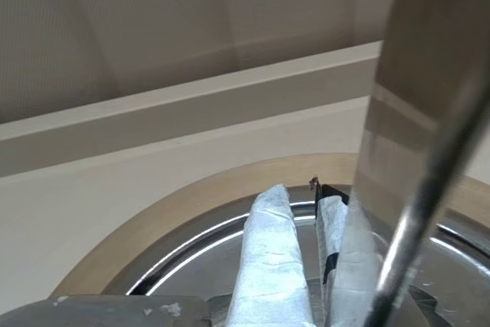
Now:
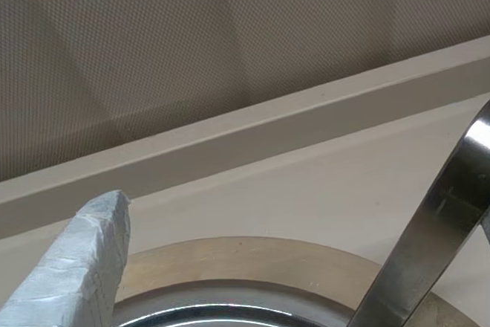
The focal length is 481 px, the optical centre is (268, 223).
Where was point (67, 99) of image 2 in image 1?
[208, 28]
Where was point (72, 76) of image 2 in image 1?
[220, 7]
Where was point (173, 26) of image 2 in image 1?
out of view
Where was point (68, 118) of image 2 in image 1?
[204, 46]
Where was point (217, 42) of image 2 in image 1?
out of view
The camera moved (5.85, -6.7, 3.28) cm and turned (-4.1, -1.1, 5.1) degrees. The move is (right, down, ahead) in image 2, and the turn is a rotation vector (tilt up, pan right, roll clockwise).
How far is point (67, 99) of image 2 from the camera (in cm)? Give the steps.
Same point in image 1: (208, 28)
Lens distortion: small
With the camera's turn undone = (208, 28) rotated by (4.1, 1.1, -5.1) degrees = (196, -7)
Parallax in x = 196 - 67 = 129 px
Pixels from centre = 196 - 268 = -72 px
Depth = (focal length * move right - pixels from centre * move ahead) / parallax = (481 * 5.85 - (-72) * 3.28) / 129 = (2813.85 - (-236.16)) / 129 = 3050.01 / 129 = 23.6 cm
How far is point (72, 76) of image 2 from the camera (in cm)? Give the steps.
Same point in image 1: (220, 7)
Lens distortion: small
With the camera's turn undone = (220, 7) rotated by (4.1, 1.1, -5.1) degrees = (207, -30)
Parallax in x = 207 - 72 = 135 px
Pixels from centre = 207 - 268 = -61 px
Depth = (focal length * move right - pixels from centre * move ahead) / parallax = (481 * 5.85 - (-61) * 3.28) / 135 = (2813.85 - (-200.08)) / 135 = 3013.93 / 135 = 22.3 cm
